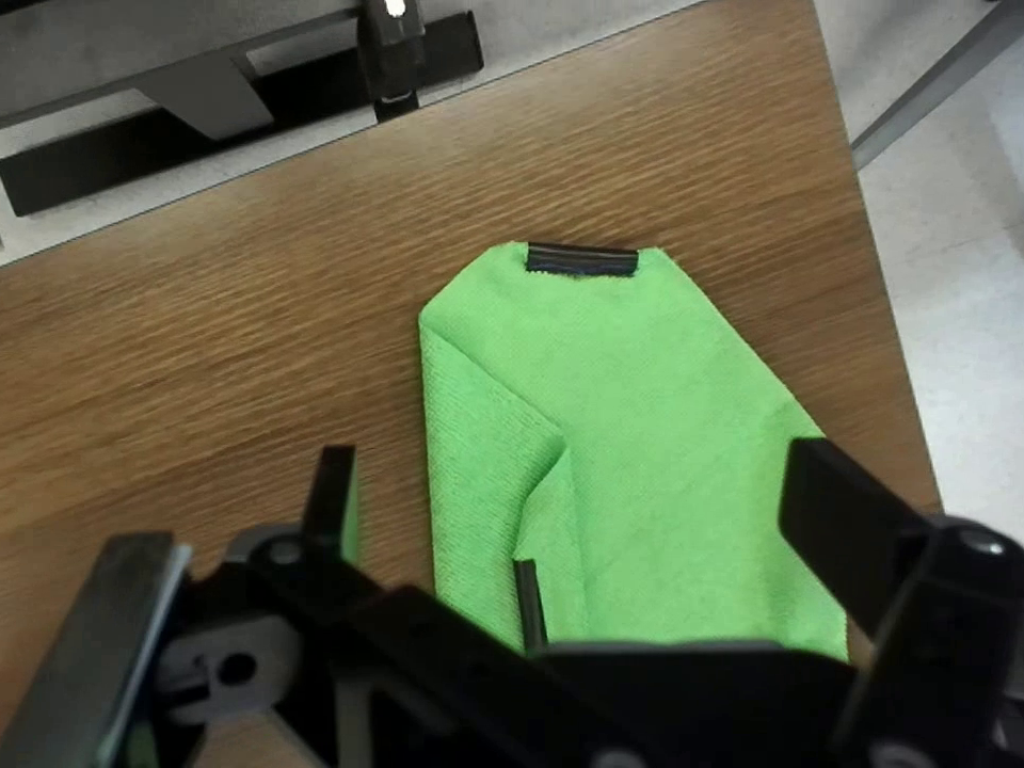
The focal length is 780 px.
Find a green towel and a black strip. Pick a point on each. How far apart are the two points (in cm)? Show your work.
Green towel: at (616, 419), depth: about 35.8 cm
Black strip: at (563, 259), depth: about 34.1 cm
Difference in the image plane: about 7.5 cm
Depth difference = 35.8 - 34.1 = 1.7 cm
Total distance = sqrt(difference in the image plane^2 + depth difference^2) = sqrt(7.5^2 + 1.7^2) = 7.7 cm
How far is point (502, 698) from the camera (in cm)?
7.8
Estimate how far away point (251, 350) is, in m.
0.34
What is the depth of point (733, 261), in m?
0.35
